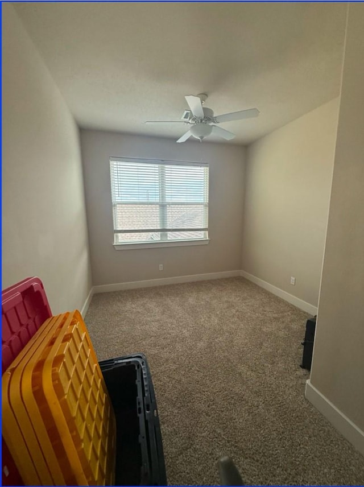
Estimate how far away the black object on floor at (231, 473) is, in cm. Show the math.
Endpoints: (227, 457), (227, 485)
True size ≈ 8.7 cm
Size in pixels = 485 − 457 = 28 px
Focal length ≈ 190 px
Depth = focal length × true size ÷ size in pixels = 190 × 8.7 ÷ 28 = 59.0 cm
